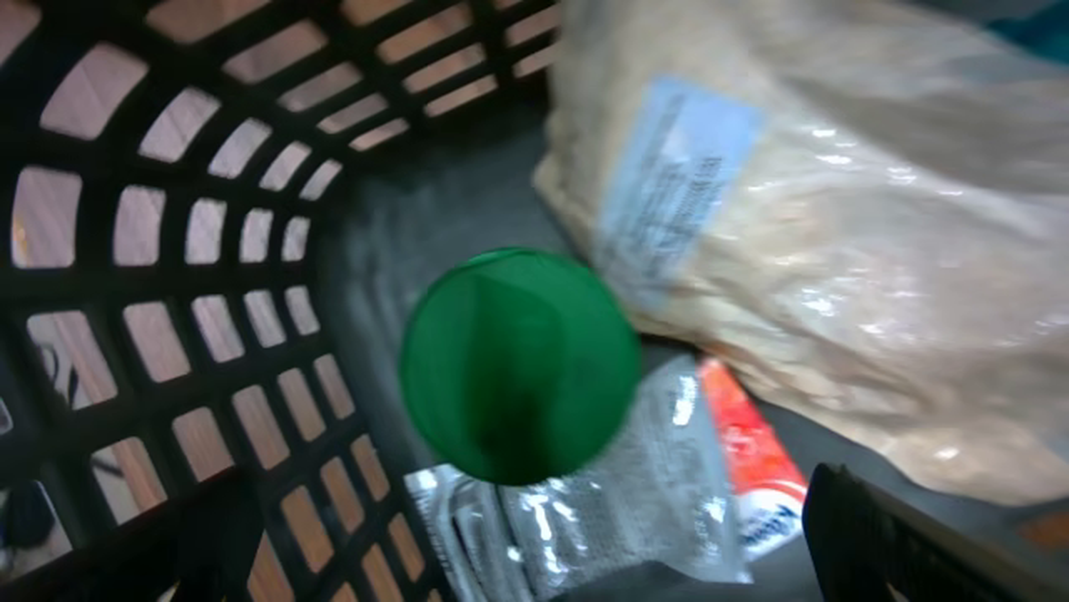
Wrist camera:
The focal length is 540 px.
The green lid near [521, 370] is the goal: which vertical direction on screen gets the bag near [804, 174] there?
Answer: Down
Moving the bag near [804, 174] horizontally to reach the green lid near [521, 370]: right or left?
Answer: Left
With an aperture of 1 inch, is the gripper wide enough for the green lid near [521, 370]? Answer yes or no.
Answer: No
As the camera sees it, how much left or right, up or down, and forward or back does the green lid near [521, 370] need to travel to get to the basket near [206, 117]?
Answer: 3.3 inches left, 2.6 inches up, 0.2 inches back
